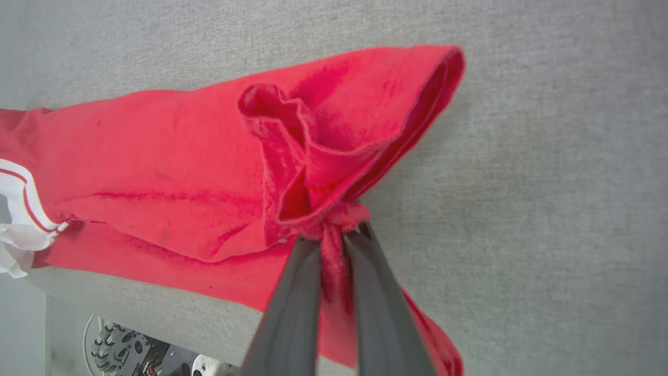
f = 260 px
What is the distance between the camera and the garment at (173, 157)?

15.6 cm.

How far off is the spot at (204, 26) from whoever took this picture?

17.7 cm or so.

How far away from the viewer does the spot at (153, 144) sit?

Around 16.3 cm.

Of the spot at (255, 39) and the spot at (568, 107), which is a longer way from the camera?

That's the spot at (255, 39).

Can you tell how much farther the camera is from the spot at (186, 166) than from the spot at (454, 202)?

It's 2.8 cm deeper.

Taking depth into account, what's the distance between the garment at (173, 157) and the spot at (204, 26)?

Around 9.8 cm.

Say the depth of the spot at (525, 200).

I'd say 11.5 cm.

